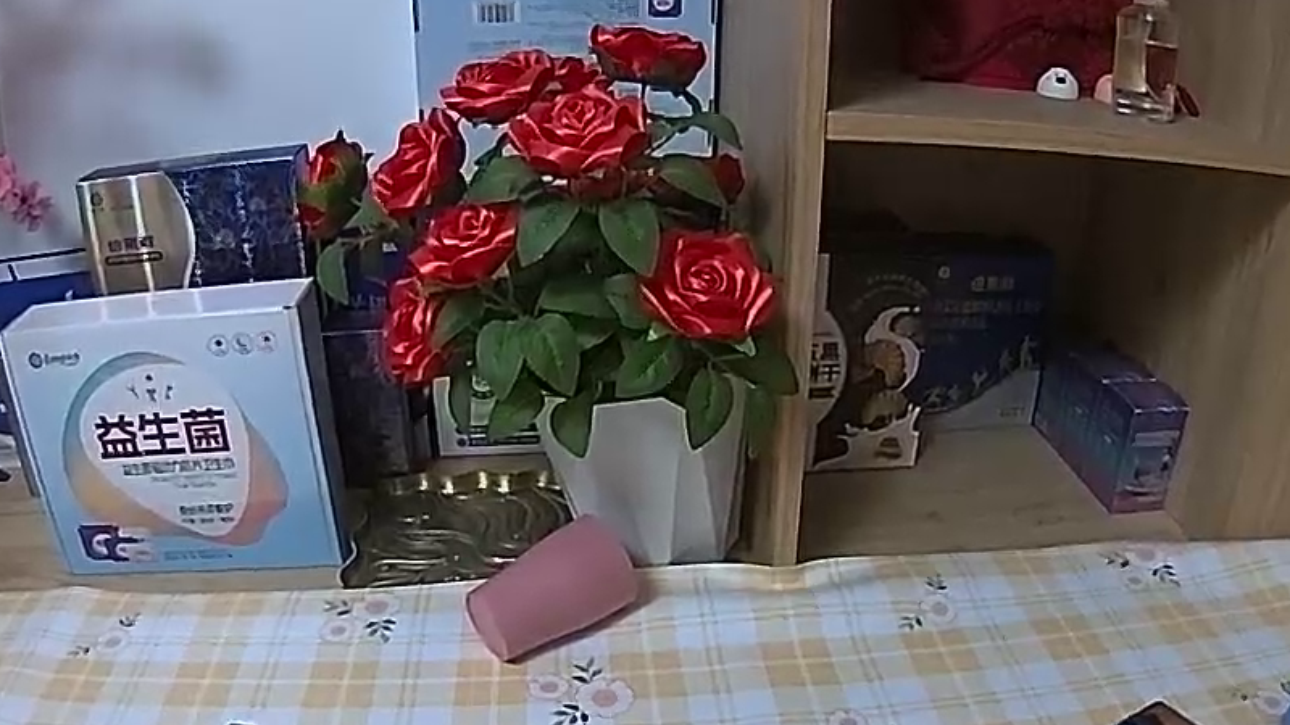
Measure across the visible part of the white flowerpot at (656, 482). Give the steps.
Actual size ~ 13.1 cm
Edge pixels: (563, 490), (738, 476)
Size in pixels = sqrt((738 - 563)**2 + (490 - 476)**2) = 176 px
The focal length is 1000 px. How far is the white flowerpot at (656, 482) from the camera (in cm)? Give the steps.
Distance = focal length * actual size / size in pixels = 1000 * 13.1 / 176 = 74.4 cm
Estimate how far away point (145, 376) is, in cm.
70.3
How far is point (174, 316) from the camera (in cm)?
69.0
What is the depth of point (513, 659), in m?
0.668
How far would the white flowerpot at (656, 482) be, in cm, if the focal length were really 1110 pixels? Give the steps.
Distance = focal length * actual size / size in pixels = 1110 * 13.1 / 176 = 82.6 cm
